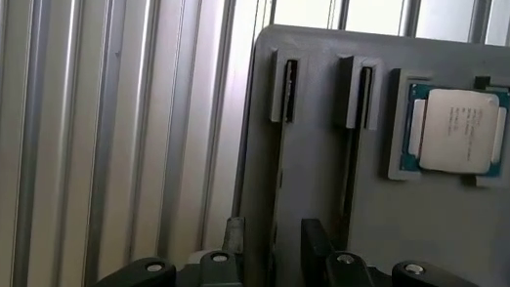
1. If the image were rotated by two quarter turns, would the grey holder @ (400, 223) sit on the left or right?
left
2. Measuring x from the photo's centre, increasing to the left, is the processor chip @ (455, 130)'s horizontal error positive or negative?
negative
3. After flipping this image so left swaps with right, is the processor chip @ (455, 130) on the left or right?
left
